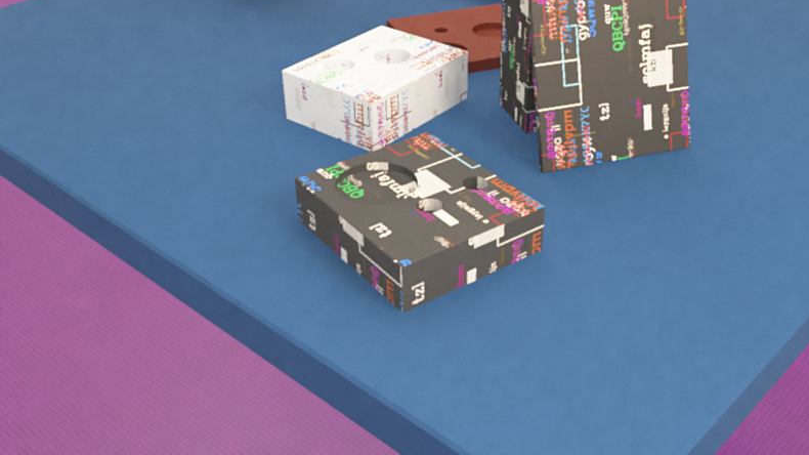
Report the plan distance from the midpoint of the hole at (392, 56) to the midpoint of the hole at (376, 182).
~6.4 inches

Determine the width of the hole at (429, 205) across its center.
~0.6 inches

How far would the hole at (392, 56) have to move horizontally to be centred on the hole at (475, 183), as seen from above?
~6.7 inches

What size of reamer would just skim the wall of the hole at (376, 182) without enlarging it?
~1.9 inches

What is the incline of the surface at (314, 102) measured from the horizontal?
~90°

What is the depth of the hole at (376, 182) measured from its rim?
~0.2 inches

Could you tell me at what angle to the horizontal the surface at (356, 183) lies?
~0°

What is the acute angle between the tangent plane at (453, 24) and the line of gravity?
~90°

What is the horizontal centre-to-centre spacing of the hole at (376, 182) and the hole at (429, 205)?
~1.5 inches

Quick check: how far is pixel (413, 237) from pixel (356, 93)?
~6.3 inches

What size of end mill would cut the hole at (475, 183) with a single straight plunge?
~0.6 inches

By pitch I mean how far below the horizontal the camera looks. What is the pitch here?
~34°

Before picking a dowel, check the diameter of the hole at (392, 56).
~1.1 inches

